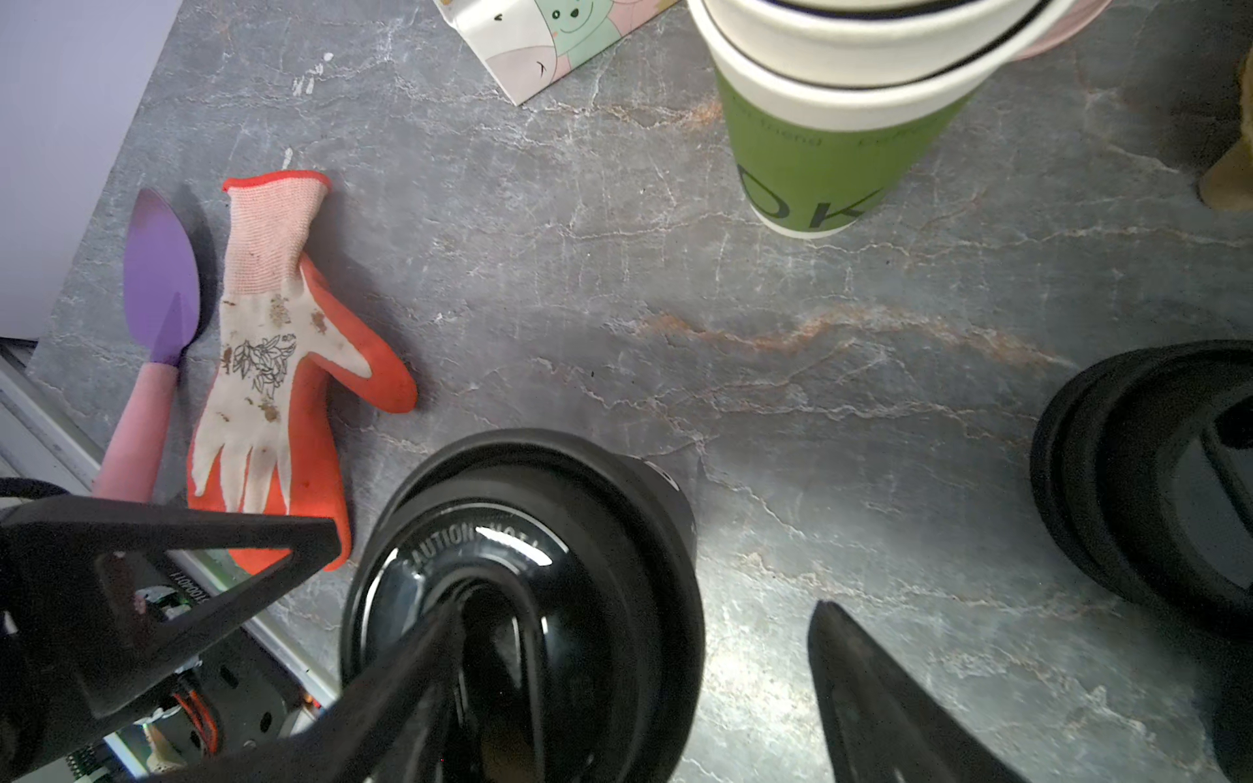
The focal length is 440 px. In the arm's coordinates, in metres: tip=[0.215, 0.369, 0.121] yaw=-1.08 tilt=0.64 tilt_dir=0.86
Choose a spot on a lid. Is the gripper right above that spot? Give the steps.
Lid: at (530, 575)
Spot straight below the gripper: (692, 533)
Gap right in the picture ≈ -0.016 m
Gap up in the picture ≈ 0.015 m (as if seen from straight overhead; perspective puts the point's pixel below the landing spot)
Picture right, in the arm's axes = (cos(yaw), sin(yaw)) = (cos(-1.08), sin(-1.08)) = (0.471, -0.882)
Picture up, in the arm's axes = (-sin(yaw), cos(yaw)) = (0.882, 0.471)
Move = gap right × picture right + gap up × picture up = -0.016 × (0.471, -0.882) + 0.015 × (0.882, 0.471) = (0.006, 0.021) m
New position = tip + move = (0.215, 0.369) + (0.006, 0.021) = (0.221, 0.390) m
Distance to move = √(0.006² + 0.021²) = 0.022 m
Lined up (within 0.02 m)? 0.022 ≥ 0.02, so no
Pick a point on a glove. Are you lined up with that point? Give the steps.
Glove: at (272, 380)
Spot straight below the gripper: (692, 533)
Gap right in the picture ≈ -0.232 m
Gap up in the picture ≈ 0.068 m
Picture right, in the arm's axes = (cos(yaw), sin(yaw)) = (cos(-1.08), sin(-1.08)) = (0.471, -0.882)
Picture up, in the arm's axes = (-sin(yaw), cos(yaw)) = (0.882, 0.471)
Move = gap right × picture right + gap up × picture up = -0.232 × (0.471, -0.882) + 0.068 × (0.882, 0.471) = (-0.049, 0.237) m
New position = tip + move = (0.215, 0.369) + (-0.049, 0.237) = (0.166, 0.606) m
Distance to move = √((-0.049)² + 0.237²) = 0.242 m
Lined up (within 0.02 m)? 0.242 ≥ 0.02, so no
